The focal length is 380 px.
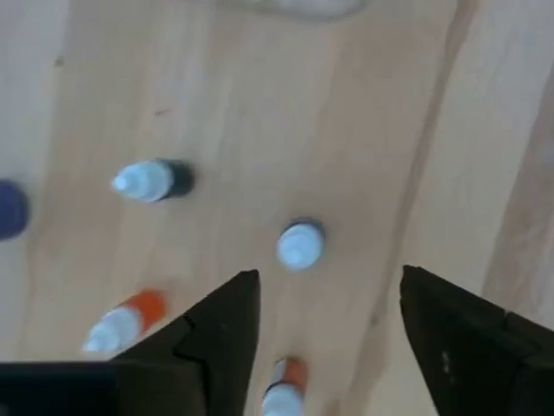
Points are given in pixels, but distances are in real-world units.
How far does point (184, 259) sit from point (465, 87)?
15.9cm

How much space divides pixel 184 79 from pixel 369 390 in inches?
7.14

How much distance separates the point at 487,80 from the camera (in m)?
0.161

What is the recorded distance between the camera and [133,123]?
0.194 m

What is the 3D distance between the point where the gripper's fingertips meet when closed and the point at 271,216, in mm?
80

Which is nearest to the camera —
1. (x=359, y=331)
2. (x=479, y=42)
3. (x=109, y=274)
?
(x=479, y=42)

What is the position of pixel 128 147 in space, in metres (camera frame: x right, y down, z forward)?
(-0.076, -0.031, 0.196)

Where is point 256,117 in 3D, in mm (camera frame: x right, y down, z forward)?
(-10, -44, 182)

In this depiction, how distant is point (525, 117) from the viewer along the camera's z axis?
0.524 feet

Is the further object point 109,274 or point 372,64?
point 109,274

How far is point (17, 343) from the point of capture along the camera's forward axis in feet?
0.731

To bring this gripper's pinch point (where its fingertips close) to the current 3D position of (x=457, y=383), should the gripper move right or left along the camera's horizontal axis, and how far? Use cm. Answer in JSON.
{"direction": "right", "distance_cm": 2.2}

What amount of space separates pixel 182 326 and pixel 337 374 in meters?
0.141

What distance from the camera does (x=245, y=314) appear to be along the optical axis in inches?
3.29

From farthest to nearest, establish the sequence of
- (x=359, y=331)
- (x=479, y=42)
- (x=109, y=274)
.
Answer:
(x=109, y=274) → (x=359, y=331) → (x=479, y=42)

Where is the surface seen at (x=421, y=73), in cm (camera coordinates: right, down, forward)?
(6.5, -6.1, 16.6)

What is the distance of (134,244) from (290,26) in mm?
135

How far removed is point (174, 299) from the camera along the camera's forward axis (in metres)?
0.200

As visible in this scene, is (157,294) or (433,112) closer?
(433,112)

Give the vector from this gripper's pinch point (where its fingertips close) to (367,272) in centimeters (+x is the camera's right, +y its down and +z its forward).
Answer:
(2.9, 1.1, 7.1)

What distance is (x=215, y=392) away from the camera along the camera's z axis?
0.213 ft

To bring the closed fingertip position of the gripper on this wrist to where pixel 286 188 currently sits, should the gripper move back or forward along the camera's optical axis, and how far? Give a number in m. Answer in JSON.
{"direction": "forward", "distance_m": 0.074}

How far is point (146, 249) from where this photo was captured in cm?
20.0

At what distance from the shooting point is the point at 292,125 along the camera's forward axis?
0.179 metres

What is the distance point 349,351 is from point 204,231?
0.095 meters

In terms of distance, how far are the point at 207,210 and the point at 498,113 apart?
0.144m
